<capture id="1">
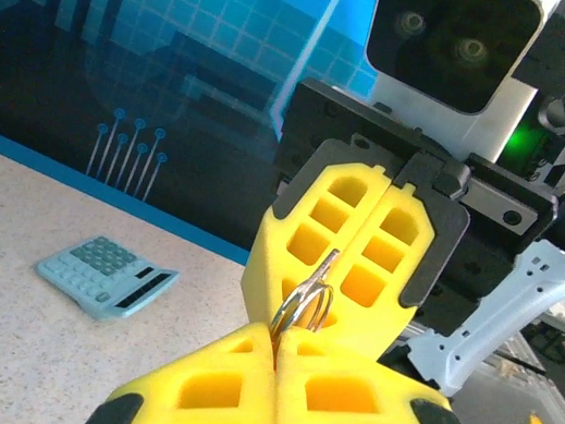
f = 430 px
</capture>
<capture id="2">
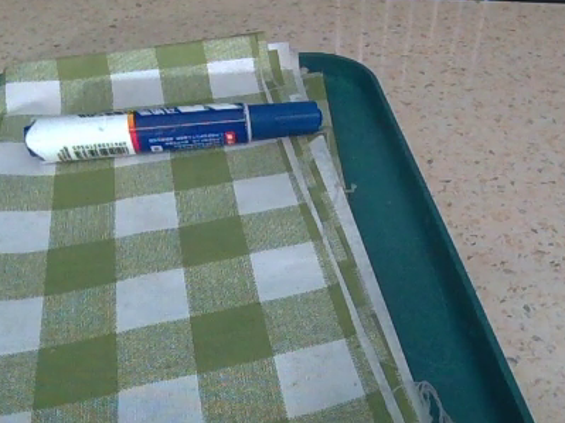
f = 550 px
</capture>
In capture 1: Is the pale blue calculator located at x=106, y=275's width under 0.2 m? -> Yep
